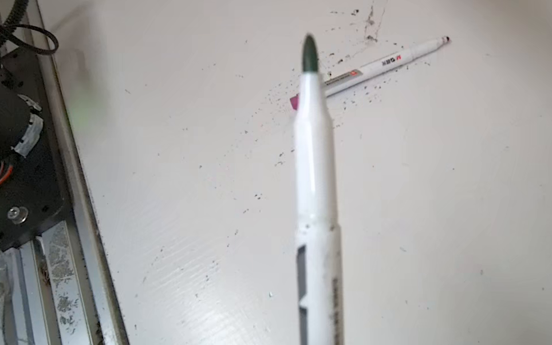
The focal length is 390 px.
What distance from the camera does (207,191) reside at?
0.305 meters

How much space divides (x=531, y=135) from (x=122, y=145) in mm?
320

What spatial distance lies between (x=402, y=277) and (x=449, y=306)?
32mm

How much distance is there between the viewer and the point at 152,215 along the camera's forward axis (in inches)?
12.25

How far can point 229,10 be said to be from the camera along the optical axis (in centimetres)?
38.5

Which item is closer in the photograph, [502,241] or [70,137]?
[502,241]

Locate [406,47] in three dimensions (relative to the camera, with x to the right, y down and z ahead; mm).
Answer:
(107, -93, 307)

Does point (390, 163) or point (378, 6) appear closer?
point (390, 163)

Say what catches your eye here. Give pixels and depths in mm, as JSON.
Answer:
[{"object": "white pen", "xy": [318, 226], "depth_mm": 87}]

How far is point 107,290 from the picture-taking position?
295 millimetres

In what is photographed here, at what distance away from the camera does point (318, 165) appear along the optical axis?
9.1 cm

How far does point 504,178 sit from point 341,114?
12.4cm

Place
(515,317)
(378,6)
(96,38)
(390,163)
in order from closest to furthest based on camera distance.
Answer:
(515,317)
(390,163)
(378,6)
(96,38)

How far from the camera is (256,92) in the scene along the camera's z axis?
13.09 inches

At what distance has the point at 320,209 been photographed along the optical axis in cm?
8.9

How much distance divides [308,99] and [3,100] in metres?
0.333

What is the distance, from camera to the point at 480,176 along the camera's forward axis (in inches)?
9.63

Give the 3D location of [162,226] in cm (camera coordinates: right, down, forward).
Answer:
(-8.3, 4.0, 30.4)
